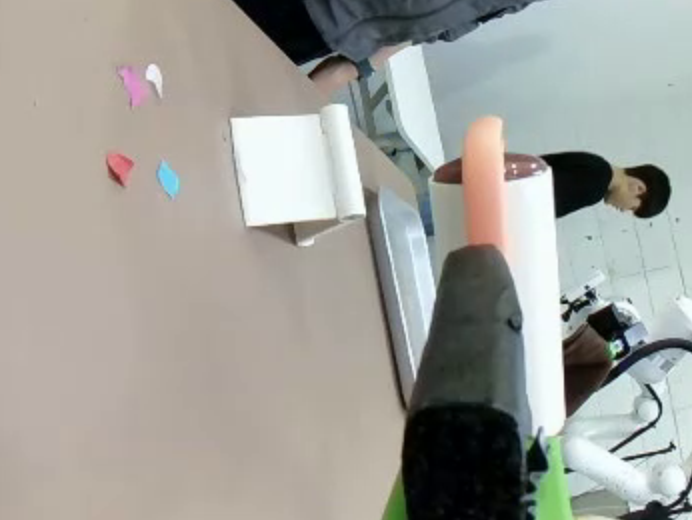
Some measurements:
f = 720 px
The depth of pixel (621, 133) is 4101 mm.
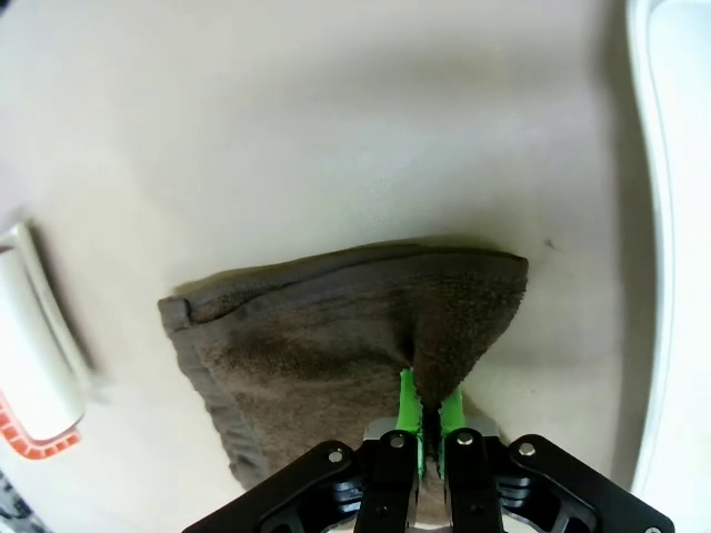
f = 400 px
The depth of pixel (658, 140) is 96 mm.
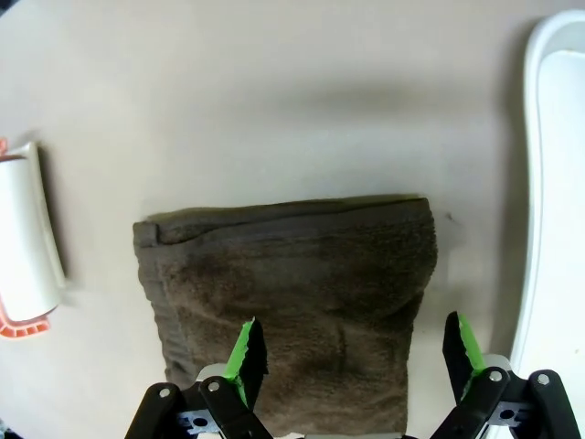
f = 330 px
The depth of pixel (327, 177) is 152 mm.
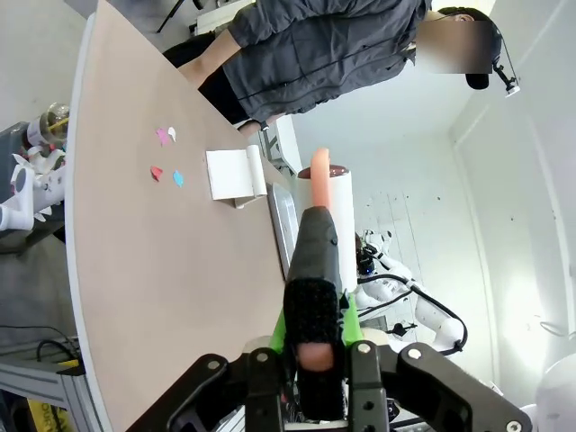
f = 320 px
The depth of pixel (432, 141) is 4008 mm.
